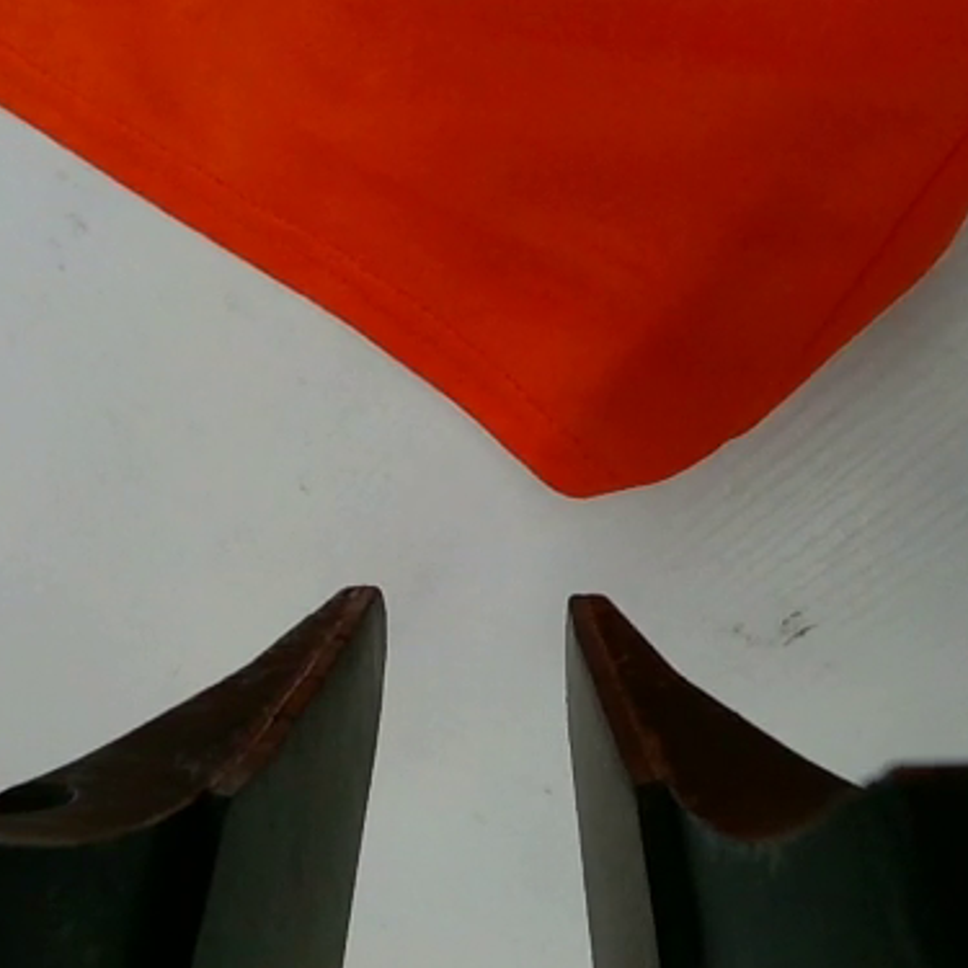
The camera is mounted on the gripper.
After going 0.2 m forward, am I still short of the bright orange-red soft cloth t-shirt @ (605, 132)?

no

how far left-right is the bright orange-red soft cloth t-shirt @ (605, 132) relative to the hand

right: 0.022 m

